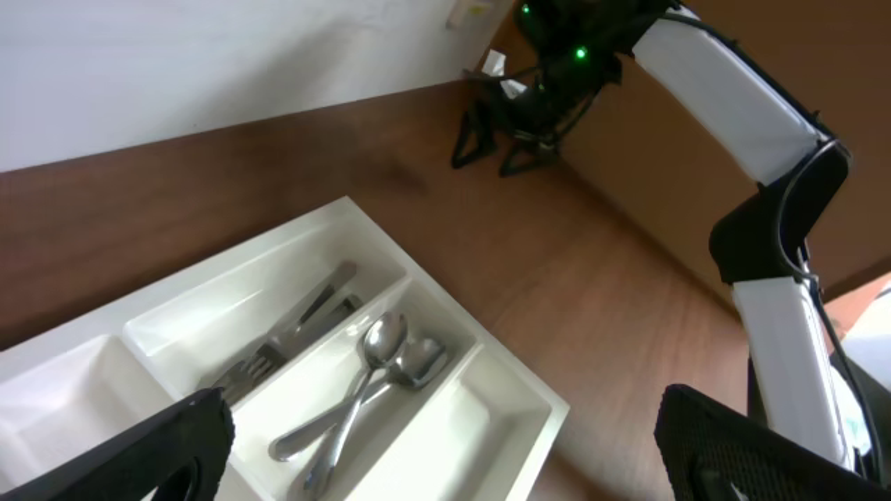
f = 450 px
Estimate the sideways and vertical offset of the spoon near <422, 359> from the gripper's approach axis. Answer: Left by 1.0in and down by 9.3in
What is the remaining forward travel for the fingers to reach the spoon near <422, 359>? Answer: ~11.9in
